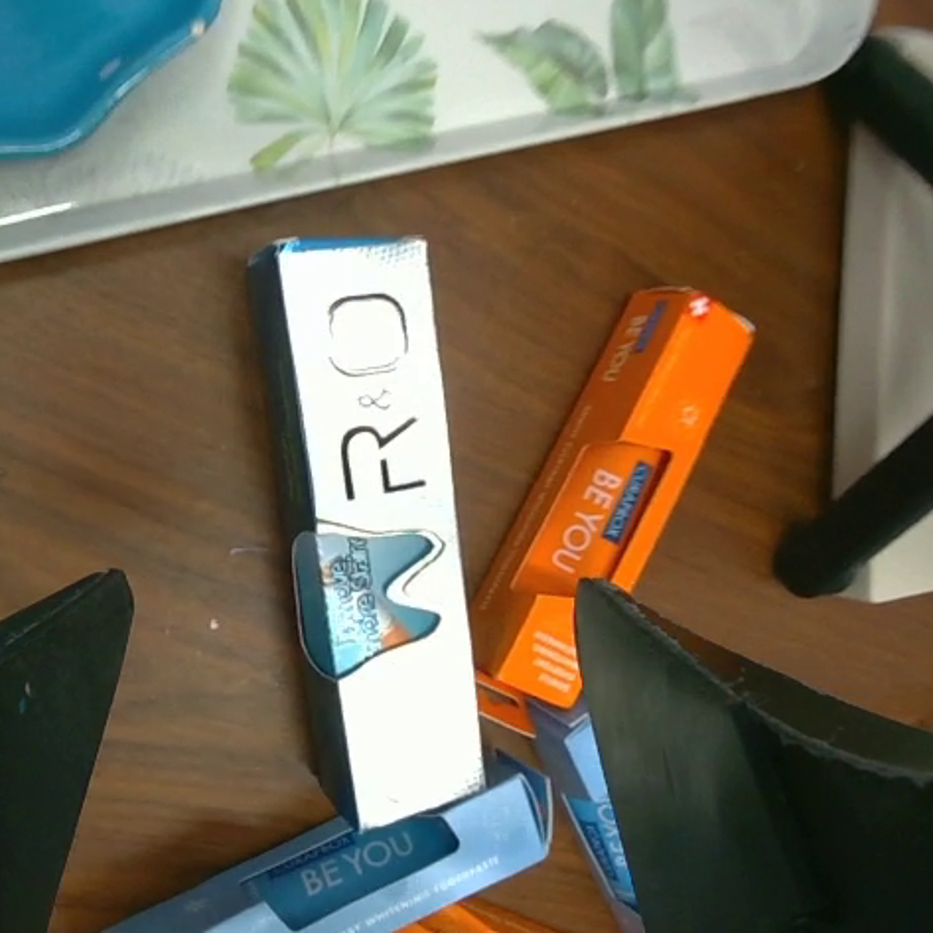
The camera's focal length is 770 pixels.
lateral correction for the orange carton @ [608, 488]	Right
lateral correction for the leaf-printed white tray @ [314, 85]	Left
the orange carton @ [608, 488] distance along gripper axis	4.0 in
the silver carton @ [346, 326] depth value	8.8 in
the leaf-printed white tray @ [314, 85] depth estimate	9.6 in
